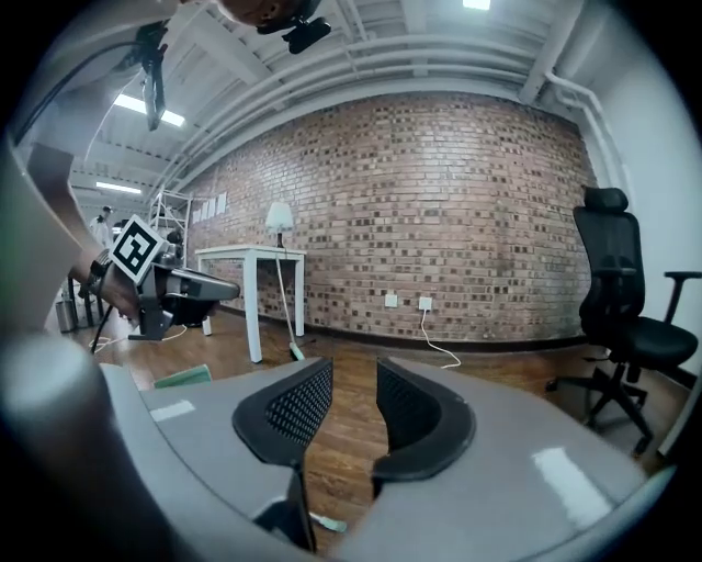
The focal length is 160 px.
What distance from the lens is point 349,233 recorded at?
1.330 meters

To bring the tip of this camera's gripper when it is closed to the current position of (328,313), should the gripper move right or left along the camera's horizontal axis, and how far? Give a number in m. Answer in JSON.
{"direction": "left", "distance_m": 0.209}

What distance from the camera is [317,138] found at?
1378 mm

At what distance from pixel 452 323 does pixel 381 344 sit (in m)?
0.580

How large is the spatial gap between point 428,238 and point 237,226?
82.51 inches

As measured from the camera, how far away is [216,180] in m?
1.947

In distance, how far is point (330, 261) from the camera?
1.396 meters

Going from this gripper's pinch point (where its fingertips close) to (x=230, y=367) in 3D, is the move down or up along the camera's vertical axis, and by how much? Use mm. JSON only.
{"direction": "down", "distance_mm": 514}

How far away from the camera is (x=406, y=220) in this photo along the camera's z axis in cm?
118.9

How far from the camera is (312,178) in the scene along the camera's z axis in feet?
4.626

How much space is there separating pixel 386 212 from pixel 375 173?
0.354 metres

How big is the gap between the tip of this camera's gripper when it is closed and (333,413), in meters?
0.753

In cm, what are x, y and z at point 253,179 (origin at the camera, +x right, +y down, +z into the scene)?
(-119.2, -119.0, 165.6)

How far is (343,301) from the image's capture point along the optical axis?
1.379 m

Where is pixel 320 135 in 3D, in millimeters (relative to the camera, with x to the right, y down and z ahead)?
(-327, -1447, 1367)

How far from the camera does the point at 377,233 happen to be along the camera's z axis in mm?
1261

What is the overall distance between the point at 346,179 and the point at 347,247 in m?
0.601

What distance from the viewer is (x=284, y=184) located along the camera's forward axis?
1.511m

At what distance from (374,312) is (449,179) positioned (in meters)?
1.199

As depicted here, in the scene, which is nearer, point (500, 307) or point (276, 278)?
point (500, 307)

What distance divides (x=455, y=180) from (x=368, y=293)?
1.128m

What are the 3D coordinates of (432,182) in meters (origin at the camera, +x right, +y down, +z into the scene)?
(0.610, -0.735, 1.107)

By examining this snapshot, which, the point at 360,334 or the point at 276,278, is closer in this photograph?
the point at 360,334

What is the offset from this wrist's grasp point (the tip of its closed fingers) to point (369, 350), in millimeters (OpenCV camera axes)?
(130, 505, 1117)
